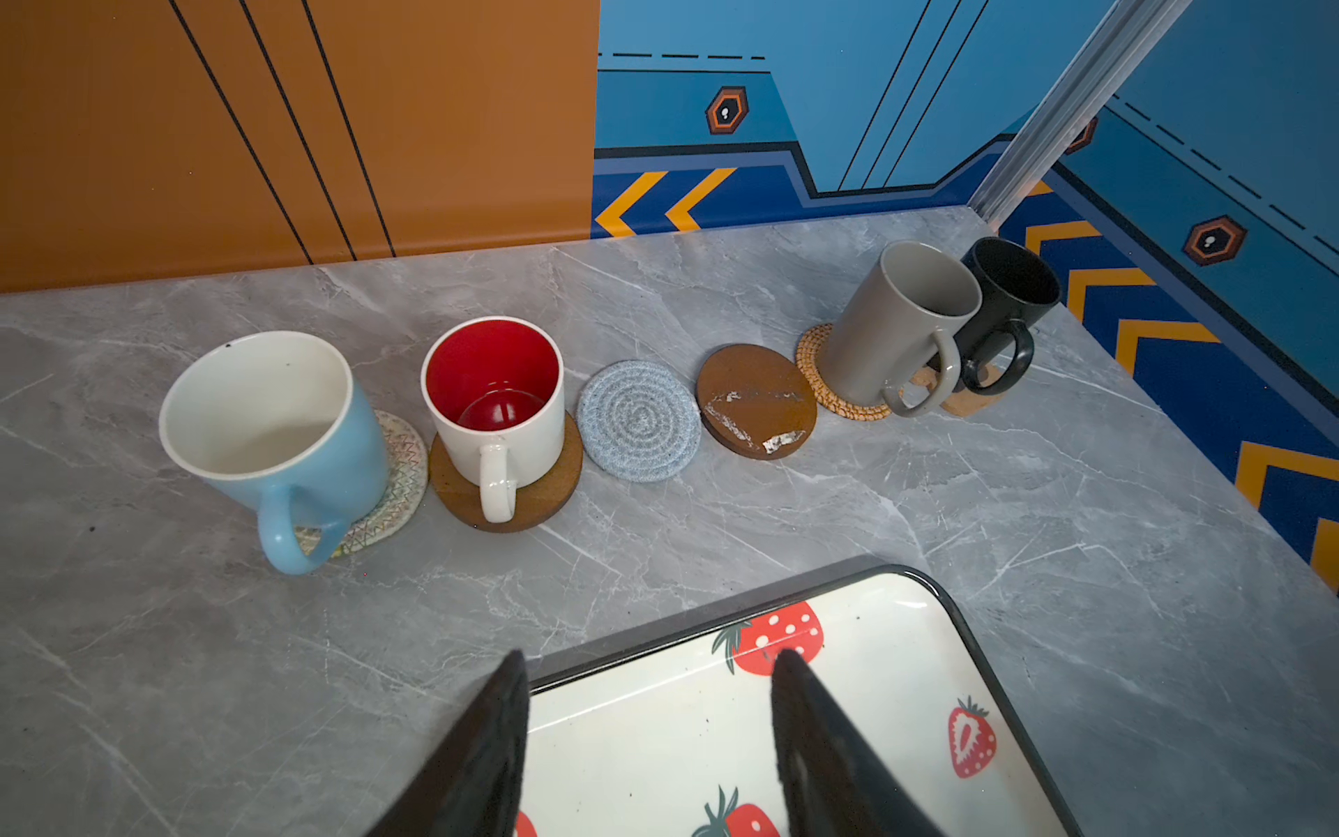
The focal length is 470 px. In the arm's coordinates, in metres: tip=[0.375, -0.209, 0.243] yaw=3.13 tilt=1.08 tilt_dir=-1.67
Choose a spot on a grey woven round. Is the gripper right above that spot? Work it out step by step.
Grey woven round: at (639, 423)
Spot straight below the gripper: (585, 735)
Error right in the picture: about 0.029 m
Error up in the picture: about 0.202 m
Picture right, in the arm's axes = (cos(yaw), sin(yaw)) = (cos(3.13), sin(3.13)) = (-1.000, 0.012)
Picture up, in the arm's axes = (-sin(yaw), cos(yaw)) = (-0.012, -1.000)
Move = error right * picture right + error up * picture up = 0.029 * (-1.000, 0.012) + 0.202 * (-0.012, -1.000) = (-0.031, -0.202) m
Target = tip + move = (0.375, -0.209) + (-0.031, -0.202) = (0.344, -0.411) m
Distance to move = sqrt((-0.031)^2 + (-0.202)^2) = 0.204 m
Lined up (within 0.02 m)? 0.204 >= 0.02, so no
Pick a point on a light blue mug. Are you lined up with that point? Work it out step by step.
Light blue mug: at (267, 420)
Spot straight below the gripper: (585, 735)
Error right in the picture: about -0.205 m
Error up in the picture: about 0.148 m
Picture right, in the arm's axes = (cos(yaw), sin(yaw)) = (cos(3.13), sin(3.13)) = (-1.000, 0.012)
Picture up, in the arm's axes = (-sin(yaw), cos(yaw)) = (-0.012, -1.000)
Move = error right * picture right + error up * picture up = -0.205 * (-1.000, 0.012) + 0.148 * (-0.012, -1.000) = (0.203, -0.150) m
Target = tip + move = (0.375, -0.209) + (0.203, -0.150) = (0.578, -0.359) m
Distance to move = sqrt(0.203^2 + (-0.150)^2) = 0.252 m
Lined up (within 0.02 m)? 0.252 >= 0.02, so no
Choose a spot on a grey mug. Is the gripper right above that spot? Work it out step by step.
Grey mug: at (927, 283)
Spot straight below the gripper: (585, 735)
Error right in the picture: about 0.258 m
Error up in the picture: about 0.291 m
Picture right, in the arm's axes = (cos(yaw), sin(yaw)) = (cos(3.13), sin(3.13)) = (-1.000, 0.012)
Picture up, in the arm's axes = (-sin(yaw), cos(yaw)) = (-0.012, -1.000)
Move = error right * picture right + error up * picture up = 0.258 * (-1.000, 0.012) + 0.291 * (-0.012, -1.000) = (-0.261, -0.288) m
Target = tip + move = (0.375, -0.209) + (-0.261, -0.288) = (0.114, -0.497) m
Distance to move = sqrt((-0.261)^2 + (-0.288)^2) = 0.389 m
Lined up (within 0.02 m)? 0.389 >= 0.02, so no
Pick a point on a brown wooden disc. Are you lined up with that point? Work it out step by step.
Brown wooden disc: at (755, 396)
Spot straight below the gripper: (585, 735)
Error right in the picture: about 0.131 m
Error up in the picture: about 0.234 m
Picture right, in the arm's axes = (cos(yaw), sin(yaw)) = (cos(3.13), sin(3.13)) = (-1.000, 0.012)
Picture up, in the arm's axes = (-sin(yaw), cos(yaw)) = (-0.012, -1.000)
Move = error right * picture right + error up * picture up = 0.131 * (-1.000, 0.012) + 0.234 * (-0.012, -1.000) = (-0.134, -0.232) m
Target = tip + move = (0.375, -0.209) + (-0.134, -0.232) = (0.241, -0.441) m
Distance to move = sqrt((-0.134)^2 + (-0.232)^2) = 0.268 m
Lined up (within 0.02 m)? 0.268 >= 0.02, so no
